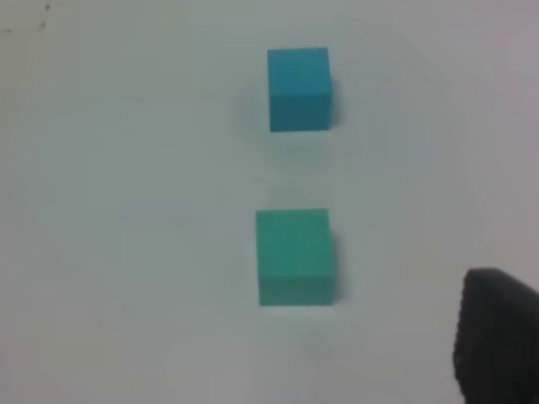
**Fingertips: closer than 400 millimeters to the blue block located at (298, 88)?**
Yes

